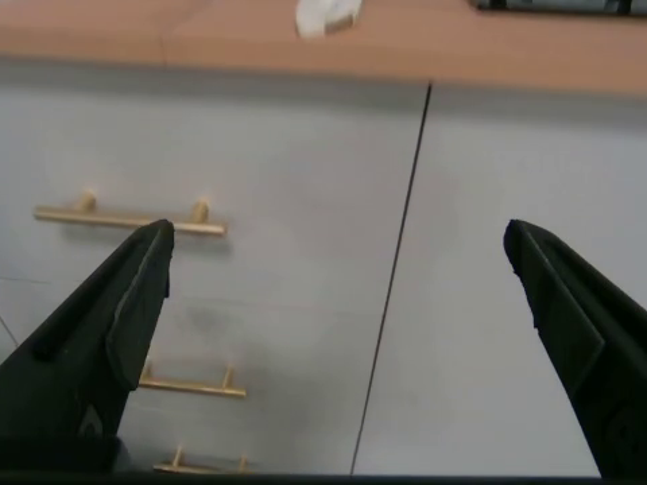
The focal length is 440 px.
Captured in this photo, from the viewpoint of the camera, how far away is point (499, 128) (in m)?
0.279

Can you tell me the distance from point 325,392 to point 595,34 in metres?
0.425

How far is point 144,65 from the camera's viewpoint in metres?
0.263

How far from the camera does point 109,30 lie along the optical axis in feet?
0.773

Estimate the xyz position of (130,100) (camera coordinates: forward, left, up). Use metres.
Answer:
(0.281, 0.126, 0.092)

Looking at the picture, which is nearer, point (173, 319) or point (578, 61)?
point (578, 61)

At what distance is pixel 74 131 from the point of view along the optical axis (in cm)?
29.9

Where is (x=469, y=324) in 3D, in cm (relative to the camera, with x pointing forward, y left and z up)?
(41.7, -13.7, -7.7)

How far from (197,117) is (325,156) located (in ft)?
0.292

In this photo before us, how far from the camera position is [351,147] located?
11.66 inches

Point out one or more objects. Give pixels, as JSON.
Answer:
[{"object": "horizontal brass drawer handle", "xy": [130, 220]}]

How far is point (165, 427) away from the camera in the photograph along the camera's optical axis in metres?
0.613

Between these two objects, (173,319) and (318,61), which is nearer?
(318,61)

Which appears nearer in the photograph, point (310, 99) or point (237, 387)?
point (310, 99)

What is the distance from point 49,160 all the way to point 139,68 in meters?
0.114

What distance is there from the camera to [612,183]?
0.301 meters

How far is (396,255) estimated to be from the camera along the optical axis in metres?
0.362

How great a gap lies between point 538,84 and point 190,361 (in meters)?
0.426
